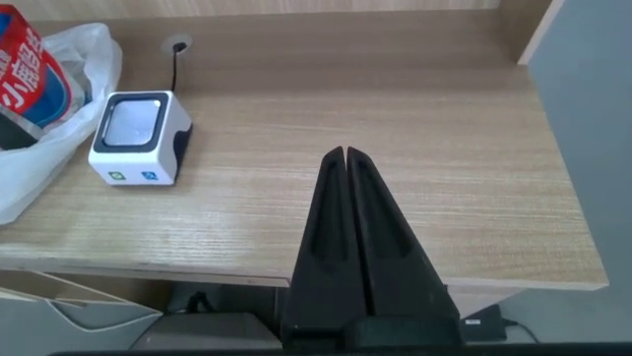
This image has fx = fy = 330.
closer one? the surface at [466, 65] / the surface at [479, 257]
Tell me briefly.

The surface at [479, 257].

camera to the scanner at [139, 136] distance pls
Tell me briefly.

Close to 16.4 in.

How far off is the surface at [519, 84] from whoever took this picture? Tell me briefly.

Maybe 20.0 in.

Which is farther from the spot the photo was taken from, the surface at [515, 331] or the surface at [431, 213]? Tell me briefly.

The surface at [515, 331] is deeper.

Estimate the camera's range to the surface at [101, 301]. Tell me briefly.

I'd estimate 42.0 in.

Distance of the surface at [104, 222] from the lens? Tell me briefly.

Looks like 16.8 in.

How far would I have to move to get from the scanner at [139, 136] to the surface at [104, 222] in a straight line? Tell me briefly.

approx 4.8 in

